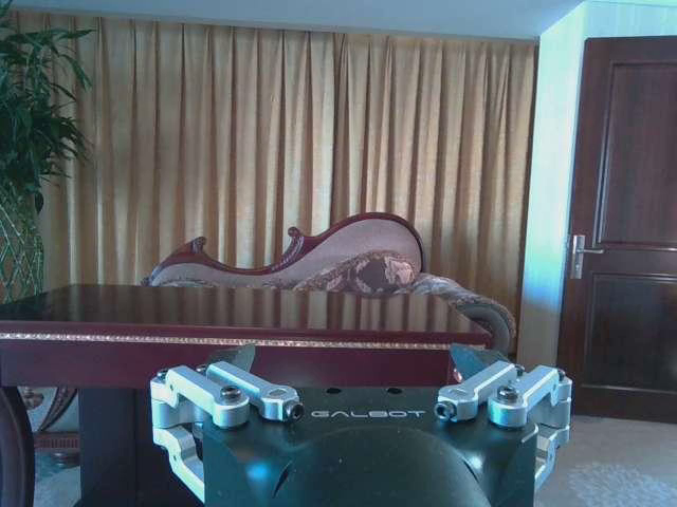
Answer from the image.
how much further back is pixel 122,229 compared to the table near 212,316
My estimate is 2.00 metres.
how much further back is pixel 450,131 compared to pixel 269,313
My estimate is 2.04 metres.
how much further back is pixel 87,43 compared to pixel 607,94
My estimate is 0.70 metres.
Tell me the distance from the viewpoint to pixel 69,217.
2.94 metres or so.
Please tell me the depth of pixel 568,114 as seen from the camera.
It's 2.29 metres away.
